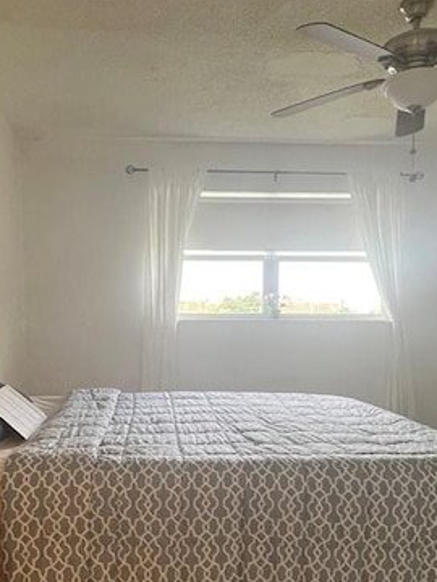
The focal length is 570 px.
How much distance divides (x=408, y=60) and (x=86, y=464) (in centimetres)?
206

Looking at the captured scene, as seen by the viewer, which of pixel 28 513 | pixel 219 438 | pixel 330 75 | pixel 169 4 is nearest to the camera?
pixel 28 513

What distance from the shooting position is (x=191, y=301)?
447 cm

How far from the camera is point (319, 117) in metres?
3.90

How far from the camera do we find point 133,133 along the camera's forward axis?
4217 millimetres

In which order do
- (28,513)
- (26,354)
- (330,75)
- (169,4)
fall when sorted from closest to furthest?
(28,513) → (169,4) → (330,75) → (26,354)

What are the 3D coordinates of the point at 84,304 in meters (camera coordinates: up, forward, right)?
(-0.14, 4.26, -1.02)

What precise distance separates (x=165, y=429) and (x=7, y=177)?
2418 mm

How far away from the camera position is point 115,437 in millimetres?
2131

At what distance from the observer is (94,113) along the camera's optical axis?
384cm

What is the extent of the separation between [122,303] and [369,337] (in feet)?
6.38

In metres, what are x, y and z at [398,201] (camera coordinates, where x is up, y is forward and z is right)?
(0.63, 4.52, 1.35)

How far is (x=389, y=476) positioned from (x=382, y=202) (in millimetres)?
3007

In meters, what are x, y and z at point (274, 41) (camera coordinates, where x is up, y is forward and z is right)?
(1.16, 2.93, 0.25)

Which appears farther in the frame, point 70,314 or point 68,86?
point 70,314

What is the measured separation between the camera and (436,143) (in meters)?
4.48

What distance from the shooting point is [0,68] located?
3177 millimetres

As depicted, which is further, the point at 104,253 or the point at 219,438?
the point at 104,253

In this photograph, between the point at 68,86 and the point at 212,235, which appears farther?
the point at 212,235

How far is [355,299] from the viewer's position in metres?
4.60

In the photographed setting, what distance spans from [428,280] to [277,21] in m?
2.56

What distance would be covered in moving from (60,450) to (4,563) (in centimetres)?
40

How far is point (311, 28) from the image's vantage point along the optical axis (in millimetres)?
2143
